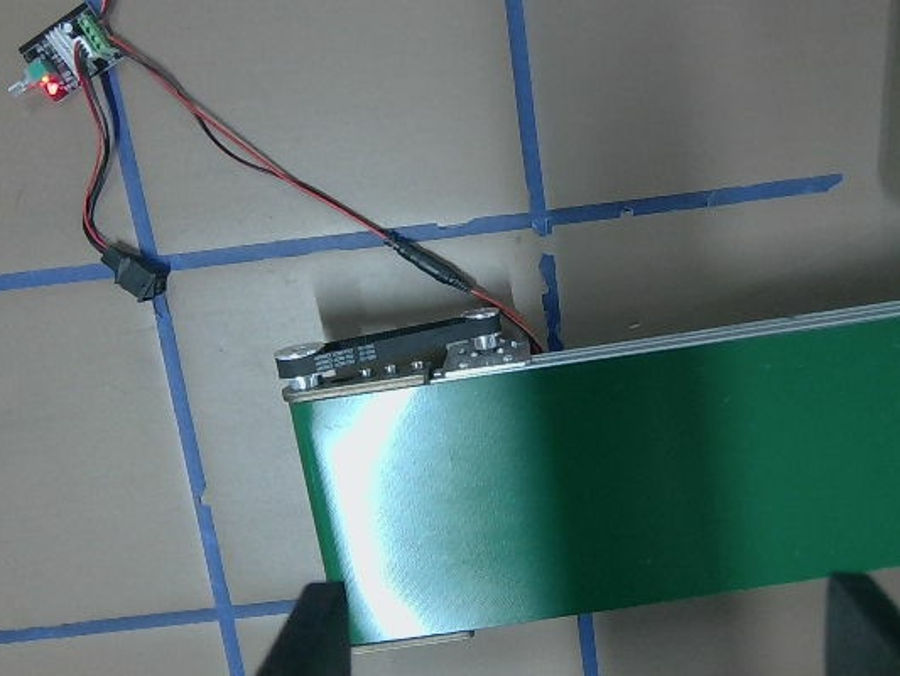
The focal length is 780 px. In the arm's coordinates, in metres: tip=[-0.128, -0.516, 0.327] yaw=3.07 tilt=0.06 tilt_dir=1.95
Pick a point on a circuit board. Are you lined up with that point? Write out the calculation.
Circuit board: pixel (51, 73)
Going straight down, the gripper lands at: (529, 318)
Error right in the image ≈ -0.273 m
Error up in the image ≈ 0.153 m
Image right, in the arm's axes = (cos(yaw), sin(yaw)) = (cos(3.07), sin(3.07)) = (-0.997, 0.072)
Image up, in the arm's axes = (-sin(yaw), cos(yaw)) = (-0.072, -0.997)
Move = error right × image right + error up × image up = -0.273 × (-0.997, 0.072) + 0.153 × (-0.072, -0.997) = (0.261, -0.172) m
Target = tip + move = (-0.128, -0.516) + (0.261, -0.172) = (0.133, -0.688) m
Length of the move = √(0.261² + (-0.172)²) = 0.313 m
Lined up (within 0.02 m)? 0.313 ≥ 0.02, so no
